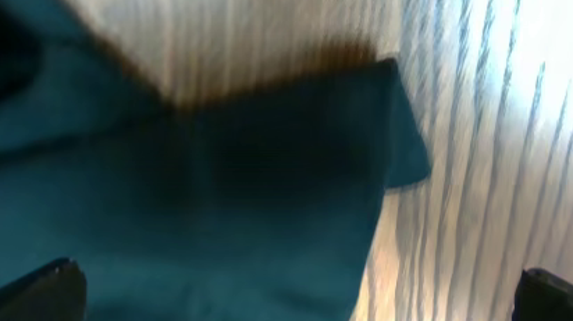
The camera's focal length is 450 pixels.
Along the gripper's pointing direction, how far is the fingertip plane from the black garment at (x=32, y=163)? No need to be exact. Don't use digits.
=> seven centimetres
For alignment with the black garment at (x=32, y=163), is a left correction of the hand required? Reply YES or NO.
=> YES
